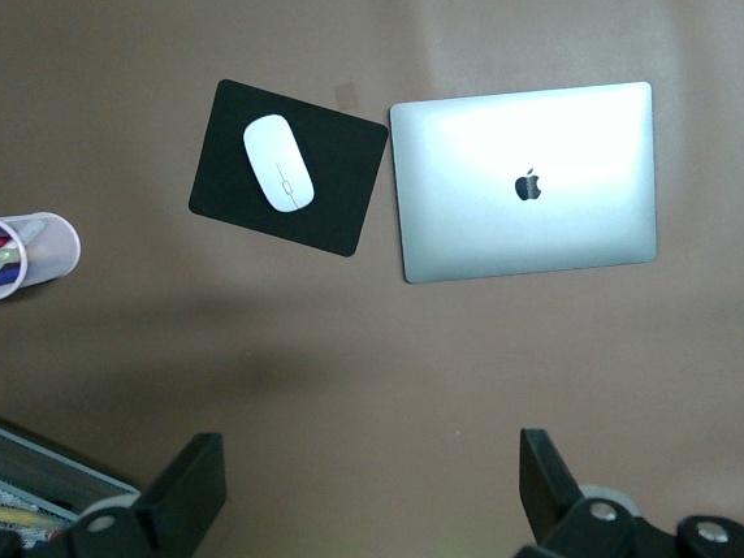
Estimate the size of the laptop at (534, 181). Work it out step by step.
True size ≈ 30.1 cm
Edges: (398, 194), (653, 171)
Apparent size = √((653 − 398)² + (194 − 171)²) = 256 px
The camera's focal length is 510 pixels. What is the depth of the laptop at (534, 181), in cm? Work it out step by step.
Distance = focal length × true size / apparent size = 510 × 30.1 / 256 = 60.0 cm
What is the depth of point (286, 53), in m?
0.577
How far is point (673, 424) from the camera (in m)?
0.633
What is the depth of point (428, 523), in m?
0.651
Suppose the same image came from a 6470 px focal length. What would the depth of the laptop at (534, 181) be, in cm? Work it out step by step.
Distance = focal length × true size / apparent size = 6470 × 30.1 / 256 = 760.7 cm
